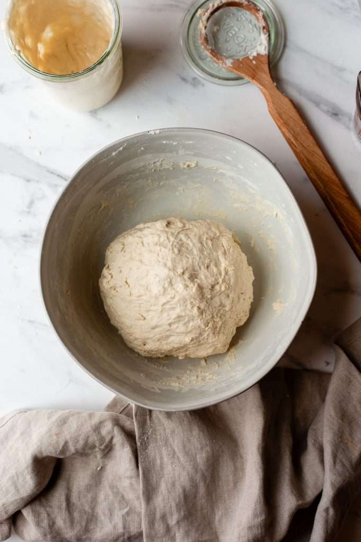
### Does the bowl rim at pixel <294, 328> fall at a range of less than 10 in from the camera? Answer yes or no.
no

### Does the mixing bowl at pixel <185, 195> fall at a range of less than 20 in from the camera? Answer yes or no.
no

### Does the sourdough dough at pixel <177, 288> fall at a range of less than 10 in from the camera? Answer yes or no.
no

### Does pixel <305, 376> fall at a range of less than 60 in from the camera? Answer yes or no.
yes

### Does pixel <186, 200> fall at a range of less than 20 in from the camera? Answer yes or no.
no

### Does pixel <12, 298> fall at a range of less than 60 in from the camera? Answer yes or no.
yes

